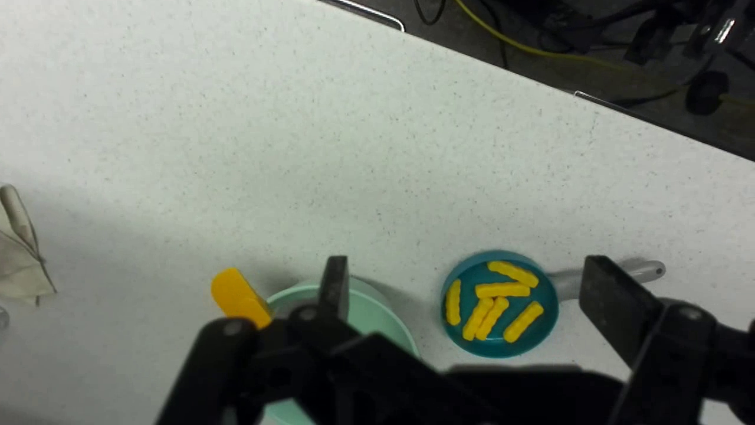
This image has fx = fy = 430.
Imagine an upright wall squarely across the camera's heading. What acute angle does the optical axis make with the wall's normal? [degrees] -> 70 deg
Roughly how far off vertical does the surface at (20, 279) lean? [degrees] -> 87 deg
